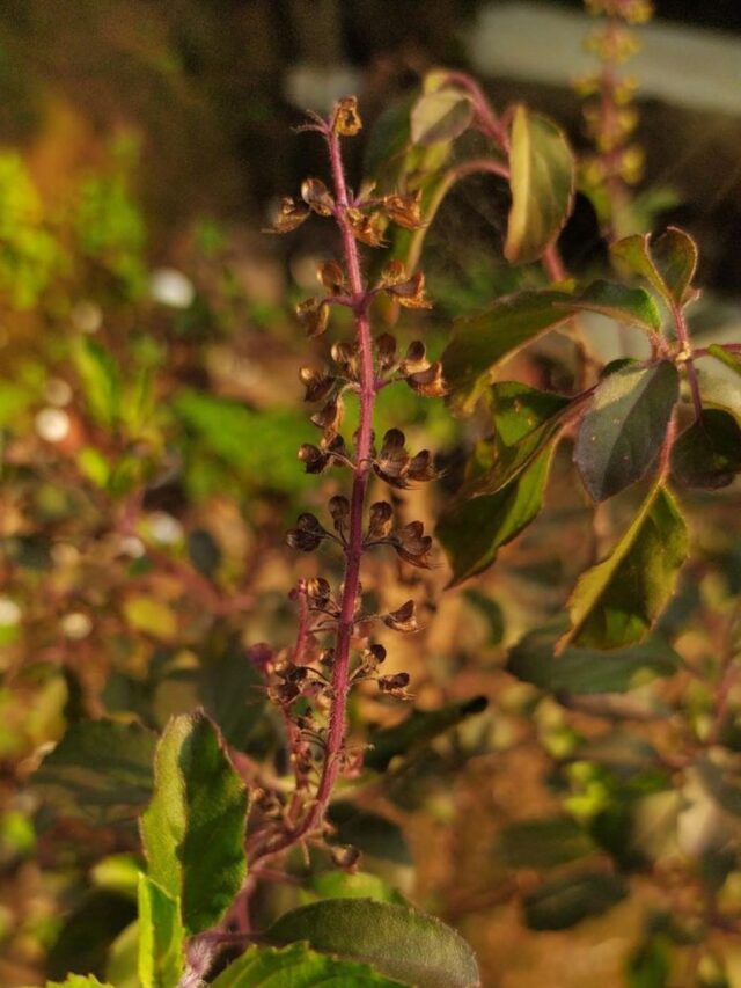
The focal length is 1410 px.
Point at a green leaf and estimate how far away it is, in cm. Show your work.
Location: (195, 822)
Edge pixels: (190, 716), (202, 929)
Span in the image = sqrt((202 - 190)**2 + (929 - 716)**2) = 213 px
Actual span ~ 3.1 cm
Depth = focal length * actual span / span in the image = 1410 * 3.1 / 213 = 20.5 cm
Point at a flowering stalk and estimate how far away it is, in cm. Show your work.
Location: (364, 456)
Edge pixels: (312, 833), (352, 97)
Span in the image = sqrt((352 - 312)**2 + (833 - 97)**2) = 737 px
Actual span ~ 9.5 cm
Depth = focal length * actual span / span in the image = 1410 * 9.5 / 737 = 18.2 cm
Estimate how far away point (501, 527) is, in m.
0.22
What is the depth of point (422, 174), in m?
0.24
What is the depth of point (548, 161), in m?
0.24
